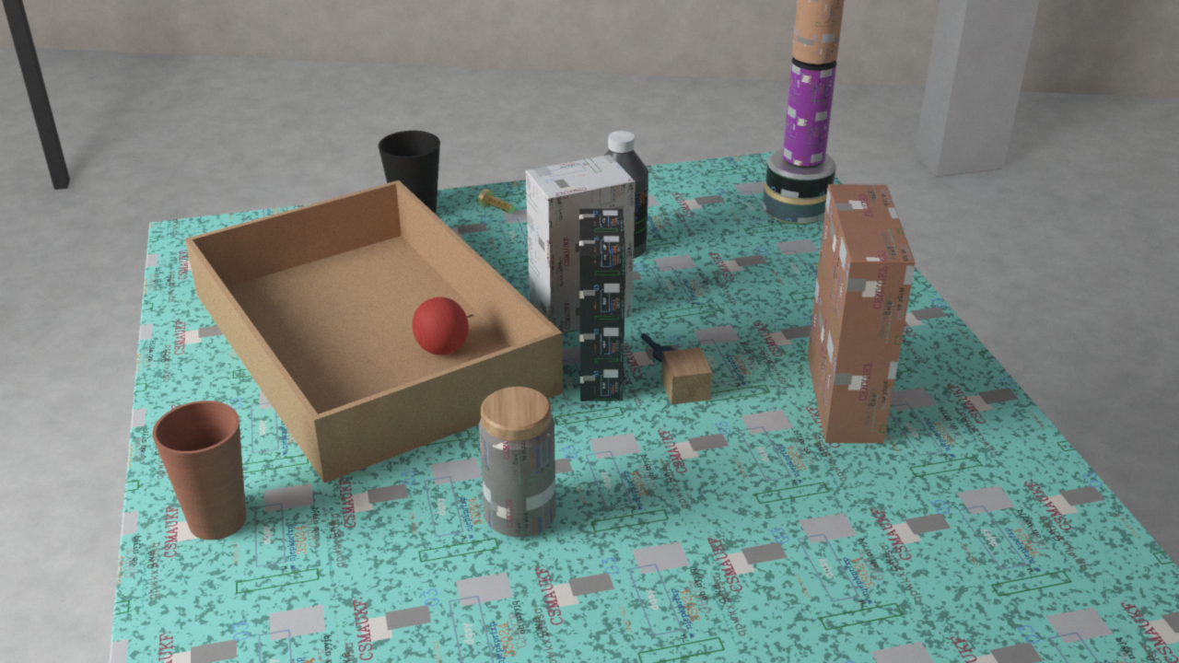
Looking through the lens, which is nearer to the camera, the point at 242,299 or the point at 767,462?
the point at 767,462

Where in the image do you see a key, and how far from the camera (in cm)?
[656, 347], 133.4 cm

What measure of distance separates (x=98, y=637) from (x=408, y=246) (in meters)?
0.917

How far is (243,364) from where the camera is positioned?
1.314 m

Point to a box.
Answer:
[858, 312]

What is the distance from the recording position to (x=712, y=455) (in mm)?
1193

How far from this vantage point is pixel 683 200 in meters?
1.610

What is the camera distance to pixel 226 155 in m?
3.329

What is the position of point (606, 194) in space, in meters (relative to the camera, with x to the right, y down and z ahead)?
(0.018, -0.141, 1.286)

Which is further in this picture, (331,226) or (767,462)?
(331,226)

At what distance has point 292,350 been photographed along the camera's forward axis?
133.0cm

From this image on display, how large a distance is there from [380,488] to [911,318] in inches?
24.41

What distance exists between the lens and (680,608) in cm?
103.2

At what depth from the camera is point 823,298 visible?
122.5 cm

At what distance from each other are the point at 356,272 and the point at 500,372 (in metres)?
0.329

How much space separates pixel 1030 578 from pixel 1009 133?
7.757 ft

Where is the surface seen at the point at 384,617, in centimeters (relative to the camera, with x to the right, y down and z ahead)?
(-16.9, 23.5, 102.4)

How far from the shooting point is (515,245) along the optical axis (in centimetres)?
151.6

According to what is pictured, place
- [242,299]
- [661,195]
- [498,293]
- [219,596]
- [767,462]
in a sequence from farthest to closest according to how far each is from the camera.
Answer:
[661,195] → [242,299] → [498,293] → [767,462] → [219,596]
